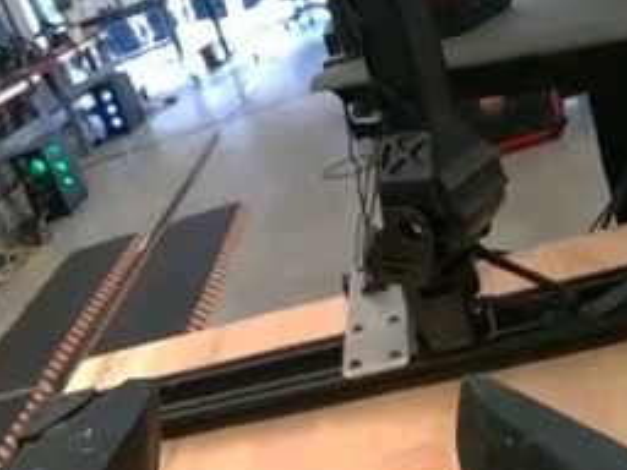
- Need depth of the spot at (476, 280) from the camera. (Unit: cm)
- Approx. 59.3 centimetres.
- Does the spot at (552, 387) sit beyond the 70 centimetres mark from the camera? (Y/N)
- N.
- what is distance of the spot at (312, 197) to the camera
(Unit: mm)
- Approx. 3825 millimetres.
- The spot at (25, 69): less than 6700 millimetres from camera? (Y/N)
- Y.
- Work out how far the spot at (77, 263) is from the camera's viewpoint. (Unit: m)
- Approx. 4.114 metres.
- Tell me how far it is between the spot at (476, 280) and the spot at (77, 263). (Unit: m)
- Approx. 3.782 metres.
